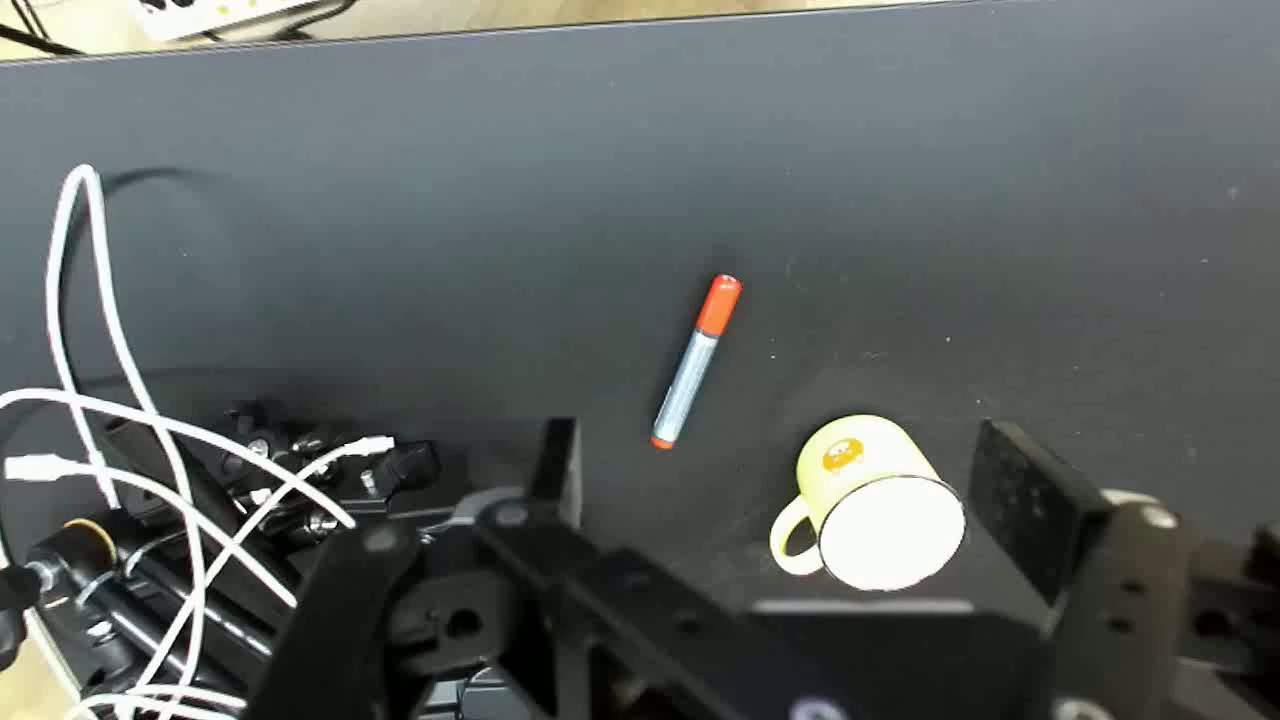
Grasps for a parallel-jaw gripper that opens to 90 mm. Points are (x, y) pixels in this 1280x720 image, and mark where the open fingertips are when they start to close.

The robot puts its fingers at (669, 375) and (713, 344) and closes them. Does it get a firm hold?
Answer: No

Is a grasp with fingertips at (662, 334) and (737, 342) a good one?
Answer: Yes

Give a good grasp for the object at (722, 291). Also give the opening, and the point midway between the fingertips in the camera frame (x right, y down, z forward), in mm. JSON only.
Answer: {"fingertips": [[665, 352], [716, 367]], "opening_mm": 37, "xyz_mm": [33, -2, 498]}

